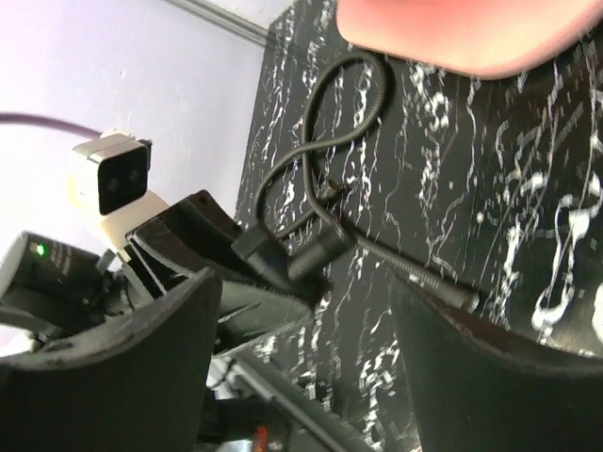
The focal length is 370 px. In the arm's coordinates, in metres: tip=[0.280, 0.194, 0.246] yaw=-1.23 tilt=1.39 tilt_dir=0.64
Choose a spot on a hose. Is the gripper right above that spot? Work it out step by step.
Hose: pixel (453, 294)
Spot straight below the gripper: (573, 313)
Gap right in the image ~ -0.093 m
Gap up in the image ~ 0.028 m
Image right, in the arm's axes = (cos(yaw), sin(yaw)) = (cos(-1.23), sin(-1.23)) = (0.334, -0.942)
Image up, in the arm's axes = (-sin(yaw), cos(yaw)) = (0.942, 0.334)
Move = gap right * image right + gap up * image up = -0.093 * (0.334, -0.942) + 0.028 * (0.942, 0.334) = (-0.005, 0.097) m
Goal = tip + move = (0.280, 0.194) + (-0.005, 0.097) = (0.275, 0.291) m
Length of the move = sqrt((-0.005)**2 + 0.097**2) = 0.097 m
Lined up (within 0.02 m)? 0.097 >= 0.02, so no
